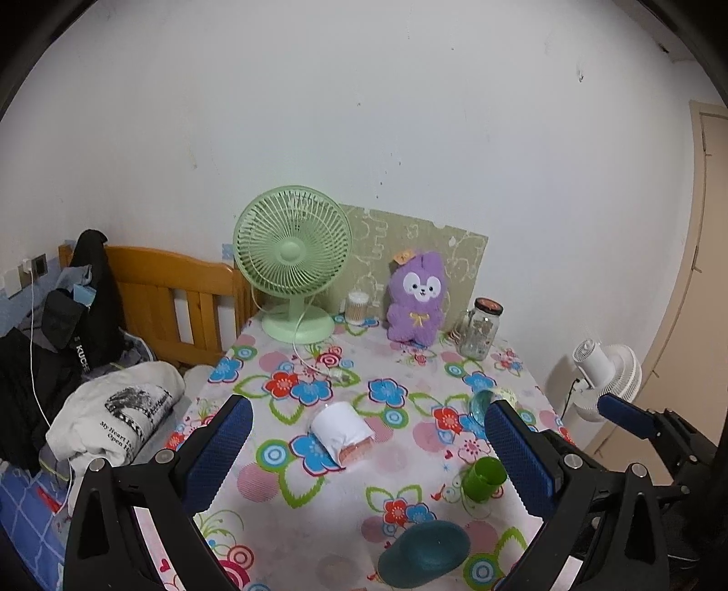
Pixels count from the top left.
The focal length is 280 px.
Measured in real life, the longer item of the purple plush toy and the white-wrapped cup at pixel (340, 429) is the purple plush toy.
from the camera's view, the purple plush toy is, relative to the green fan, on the right.
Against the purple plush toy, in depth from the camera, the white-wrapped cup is closer.
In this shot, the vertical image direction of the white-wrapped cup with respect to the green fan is down.
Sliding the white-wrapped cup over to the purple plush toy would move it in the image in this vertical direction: up.
